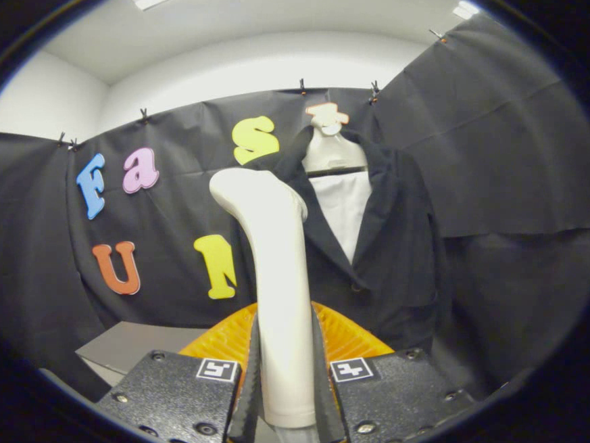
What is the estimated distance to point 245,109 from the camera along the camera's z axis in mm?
832

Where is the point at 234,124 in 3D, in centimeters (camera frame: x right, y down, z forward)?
(-25.9, -47.9, 82.3)

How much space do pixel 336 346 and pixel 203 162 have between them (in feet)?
2.923

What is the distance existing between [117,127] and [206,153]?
58.8 centimetres

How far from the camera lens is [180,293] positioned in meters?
0.798

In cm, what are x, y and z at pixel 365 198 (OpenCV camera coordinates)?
(13.1, -4.9, 39.1)

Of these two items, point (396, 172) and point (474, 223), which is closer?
point (396, 172)

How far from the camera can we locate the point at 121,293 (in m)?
0.740

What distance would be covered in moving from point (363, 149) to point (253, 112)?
2.142 ft

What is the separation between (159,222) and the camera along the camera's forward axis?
77.8 cm

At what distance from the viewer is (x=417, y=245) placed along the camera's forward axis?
15.28 inches

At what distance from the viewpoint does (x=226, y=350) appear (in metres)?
0.083

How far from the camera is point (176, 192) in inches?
31.01

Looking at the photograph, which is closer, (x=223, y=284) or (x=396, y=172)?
(x=396, y=172)

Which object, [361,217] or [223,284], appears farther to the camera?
[223,284]

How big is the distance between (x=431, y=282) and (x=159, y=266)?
956 millimetres

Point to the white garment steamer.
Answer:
[274, 254]

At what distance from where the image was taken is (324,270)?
362mm

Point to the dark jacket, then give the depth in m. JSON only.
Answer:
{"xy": [392, 254], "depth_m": 0.381}
